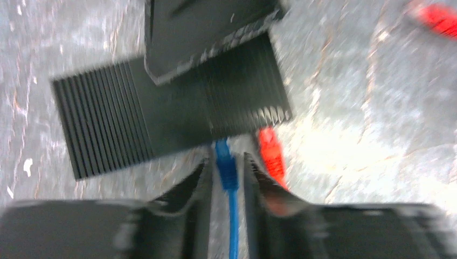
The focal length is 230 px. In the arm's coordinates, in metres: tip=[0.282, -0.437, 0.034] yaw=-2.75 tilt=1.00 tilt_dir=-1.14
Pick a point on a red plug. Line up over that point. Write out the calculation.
Red plug: at (270, 145)
Where the gripper would land: (230, 159)
Offset right in the image ≈ 0.028 m
Offset up in the image ≈ 0.009 m
Image right, in the arm's axes = (cos(yaw), sin(yaw)) = (cos(-2.75), sin(-2.75)) = (-0.924, -0.382)
Image up, in the arm's axes = (-sin(yaw), cos(yaw)) = (0.382, -0.924)
Move = offset right × image right + offset up × image up = 0.028 × (-0.924, -0.382) + 0.009 × (0.382, -0.924) = (-0.022, -0.019) m
Target = tip + move = (0.282, -0.437) + (-0.022, -0.019) = (0.260, -0.456) m
Distance to move = √((-0.022)² + (-0.019)²) = 0.029 m
Already lined up (within 0.02 m)? 0.029 ≥ 0.02, so no
